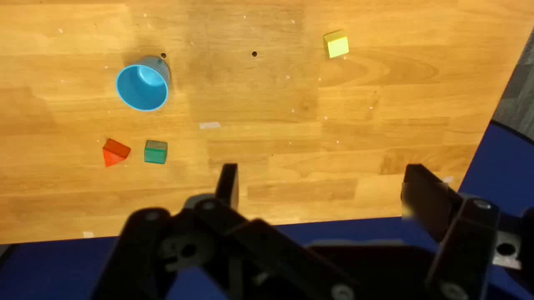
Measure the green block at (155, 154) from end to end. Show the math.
Real span ≈ 4.3 cm
Endpoints: (154, 163), (157, 141)
Span in pixels = √((157 − 154)² + (163 − 141)²) = 22 px
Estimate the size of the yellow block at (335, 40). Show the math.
Real span ≈ 3.9 cm
Endpoints: (333, 32), (340, 55)
Span in pixels = √((340 − 333)² + (55 − 32)²) = 24 px
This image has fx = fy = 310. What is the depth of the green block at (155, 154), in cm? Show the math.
Distance from the camera = focal length × real span / span in pixels = 310 × 4.3 / 22 = 60.6 cm
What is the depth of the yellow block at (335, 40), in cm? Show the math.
Distance from the camera = focal length × real span / span in pixels = 310 × 3.9 / 24 = 50.4 cm
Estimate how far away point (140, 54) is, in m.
0.512
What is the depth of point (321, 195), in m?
0.713
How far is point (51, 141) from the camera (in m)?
0.583
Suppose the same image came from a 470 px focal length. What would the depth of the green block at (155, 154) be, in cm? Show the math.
Distance from the camera = focal length × real span / span in pixels = 470 × 4.3 / 22 = 91.9 cm
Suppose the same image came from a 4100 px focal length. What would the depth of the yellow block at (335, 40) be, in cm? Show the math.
Distance from the camera = focal length × real span / span in pixels = 4100 × 3.9 / 24 = 666.2 cm
